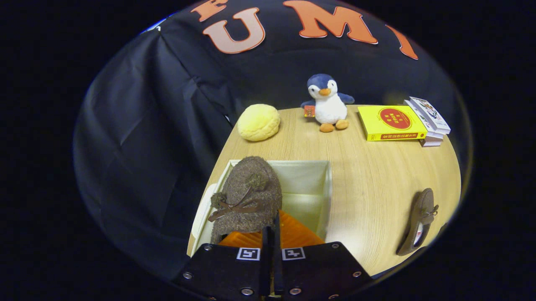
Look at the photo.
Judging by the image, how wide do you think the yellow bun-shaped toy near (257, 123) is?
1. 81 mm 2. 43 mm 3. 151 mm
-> 3
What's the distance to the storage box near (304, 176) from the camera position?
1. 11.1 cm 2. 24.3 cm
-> 2
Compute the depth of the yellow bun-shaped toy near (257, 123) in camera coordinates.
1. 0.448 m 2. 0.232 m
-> 1
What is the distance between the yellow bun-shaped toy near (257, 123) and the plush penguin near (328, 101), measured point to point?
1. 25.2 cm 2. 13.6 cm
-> 1
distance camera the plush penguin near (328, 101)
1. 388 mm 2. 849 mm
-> 1
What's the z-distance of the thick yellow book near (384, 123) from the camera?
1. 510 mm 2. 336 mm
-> 2
